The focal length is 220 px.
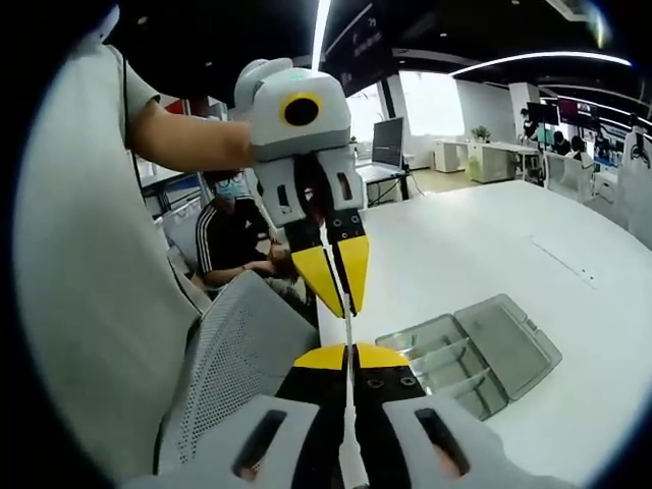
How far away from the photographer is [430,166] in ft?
14.669

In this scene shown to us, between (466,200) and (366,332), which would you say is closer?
(366,332)

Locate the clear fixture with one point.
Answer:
(471,352)

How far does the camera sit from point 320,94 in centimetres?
11.3

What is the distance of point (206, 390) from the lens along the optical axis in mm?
153

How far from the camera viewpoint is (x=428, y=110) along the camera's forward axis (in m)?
3.879

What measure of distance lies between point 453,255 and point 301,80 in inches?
18.78

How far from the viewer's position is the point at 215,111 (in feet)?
7.308

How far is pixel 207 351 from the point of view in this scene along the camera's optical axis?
0.183 meters

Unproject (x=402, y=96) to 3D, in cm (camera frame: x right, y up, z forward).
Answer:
(134.8, 334.9, 376.3)

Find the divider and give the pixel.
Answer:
(348,323)

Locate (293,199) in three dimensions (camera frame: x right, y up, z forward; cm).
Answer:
(-3.4, 3.4, 14.7)

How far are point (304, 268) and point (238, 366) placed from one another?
7.03 inches

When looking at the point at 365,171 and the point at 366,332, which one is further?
the point at 365,171

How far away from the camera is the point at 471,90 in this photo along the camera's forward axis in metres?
3.542

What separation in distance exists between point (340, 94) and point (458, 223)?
59.6cm

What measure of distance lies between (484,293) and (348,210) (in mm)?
339

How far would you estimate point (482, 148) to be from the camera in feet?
9.483

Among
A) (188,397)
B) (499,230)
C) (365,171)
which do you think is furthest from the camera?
(365,171)
